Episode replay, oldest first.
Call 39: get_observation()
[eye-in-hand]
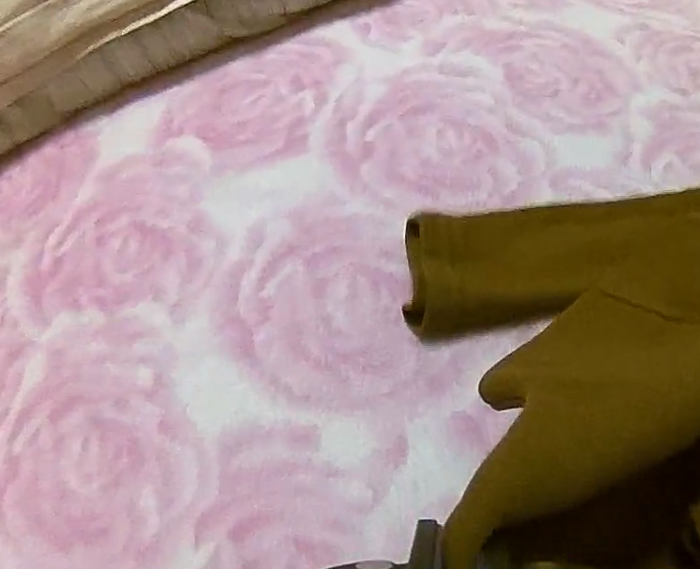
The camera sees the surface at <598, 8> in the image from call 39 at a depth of 49.3 cm.
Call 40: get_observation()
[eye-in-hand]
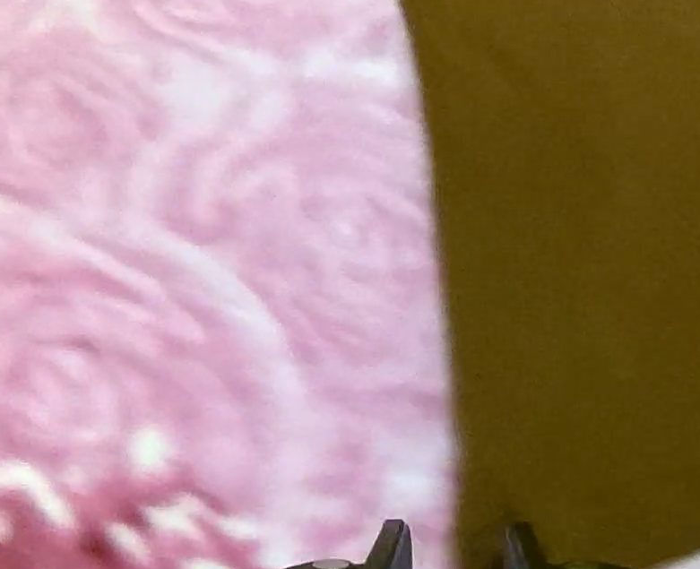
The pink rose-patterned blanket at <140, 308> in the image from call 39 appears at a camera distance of 35.9 cm.
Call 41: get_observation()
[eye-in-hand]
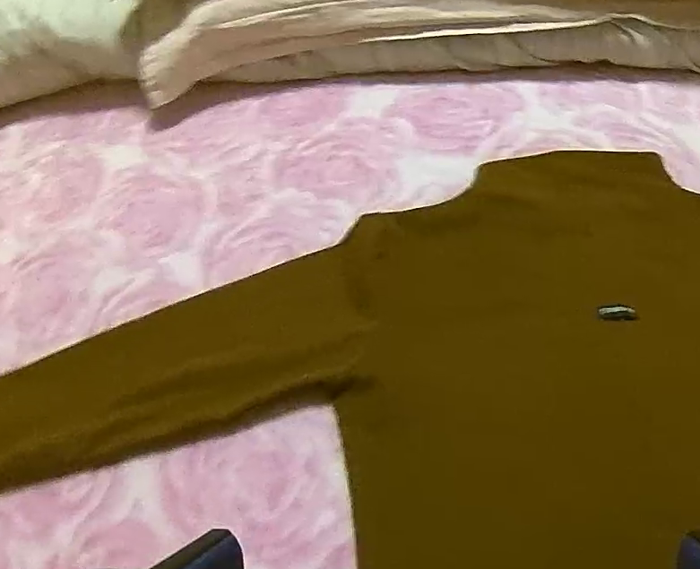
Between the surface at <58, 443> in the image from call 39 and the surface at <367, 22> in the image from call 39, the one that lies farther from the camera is the surface at <367, 22> in the image from call 39.
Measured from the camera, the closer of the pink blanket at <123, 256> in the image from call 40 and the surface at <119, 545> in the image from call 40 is the surface at <119, 545> in the image from call 40.
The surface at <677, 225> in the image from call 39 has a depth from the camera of 31.5 cm.
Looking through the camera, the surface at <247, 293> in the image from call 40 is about 22.7 cm away.
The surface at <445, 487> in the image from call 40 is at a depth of 20.1 cm.
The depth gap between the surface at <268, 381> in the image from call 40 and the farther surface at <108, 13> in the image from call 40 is 6.6 cm.
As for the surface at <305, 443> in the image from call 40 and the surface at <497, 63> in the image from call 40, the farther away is the surface at <497, 63> in the image from call 40.
